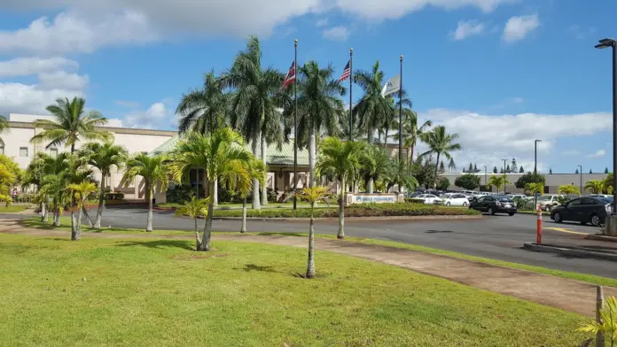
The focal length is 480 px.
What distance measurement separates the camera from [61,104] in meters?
39.3

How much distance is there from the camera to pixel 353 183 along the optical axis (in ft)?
61.0

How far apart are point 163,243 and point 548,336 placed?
10.7 meters

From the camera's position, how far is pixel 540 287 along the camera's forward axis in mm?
8992

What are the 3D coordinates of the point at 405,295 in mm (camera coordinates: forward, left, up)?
(7895, -1591, -1998)

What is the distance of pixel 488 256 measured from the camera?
1409 centimetres

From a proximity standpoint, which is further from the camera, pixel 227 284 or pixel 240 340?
pixel 227 284

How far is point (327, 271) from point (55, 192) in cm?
1249

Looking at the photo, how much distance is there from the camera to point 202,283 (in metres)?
8.49

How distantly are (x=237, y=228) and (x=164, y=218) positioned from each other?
28.3 feet

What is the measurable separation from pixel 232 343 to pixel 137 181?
50.8 m

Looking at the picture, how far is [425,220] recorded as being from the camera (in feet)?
93.9

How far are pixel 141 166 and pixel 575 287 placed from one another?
15694 mm

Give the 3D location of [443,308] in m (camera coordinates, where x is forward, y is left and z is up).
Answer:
(7.10, -1.99, -1.99)

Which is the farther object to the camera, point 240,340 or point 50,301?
point 50,301

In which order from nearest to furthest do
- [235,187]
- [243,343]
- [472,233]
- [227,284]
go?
[243,343]
[227,284]
[235,187]
[472,233]

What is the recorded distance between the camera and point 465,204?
4531 cm

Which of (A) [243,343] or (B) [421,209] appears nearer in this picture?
(A) [243,343]

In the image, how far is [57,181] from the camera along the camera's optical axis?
17609 mm

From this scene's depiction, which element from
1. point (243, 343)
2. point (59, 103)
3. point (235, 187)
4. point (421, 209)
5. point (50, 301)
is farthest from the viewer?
point (59, 103)

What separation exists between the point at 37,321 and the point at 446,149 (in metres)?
69.1

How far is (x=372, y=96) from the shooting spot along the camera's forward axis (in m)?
41.1

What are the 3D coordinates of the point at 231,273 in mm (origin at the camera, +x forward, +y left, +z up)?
(9531, 1517, -1991)
